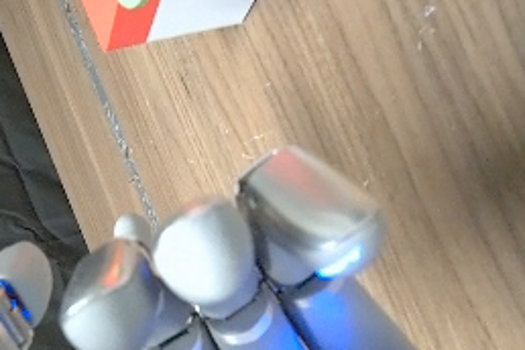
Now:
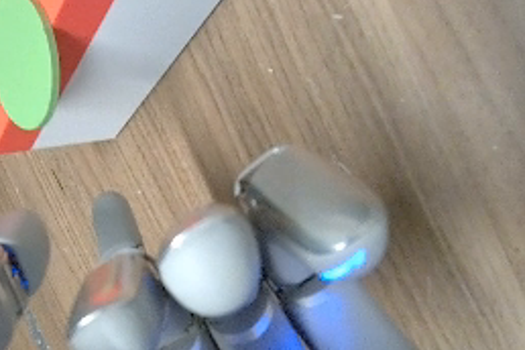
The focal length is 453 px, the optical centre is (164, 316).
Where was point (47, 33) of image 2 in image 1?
out of view
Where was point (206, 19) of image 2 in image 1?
out of view
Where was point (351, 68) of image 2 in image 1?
out of view
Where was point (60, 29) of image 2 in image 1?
out of view
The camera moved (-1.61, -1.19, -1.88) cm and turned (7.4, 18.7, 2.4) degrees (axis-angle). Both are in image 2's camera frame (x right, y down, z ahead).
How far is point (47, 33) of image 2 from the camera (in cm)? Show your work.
Match in image 1: out of view, so can't triangulate
Depth ≈ 16.4 cm
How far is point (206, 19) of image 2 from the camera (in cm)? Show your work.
Match in image 1: out of view, so can't triangulate
Depth ≈ 20.9 cm
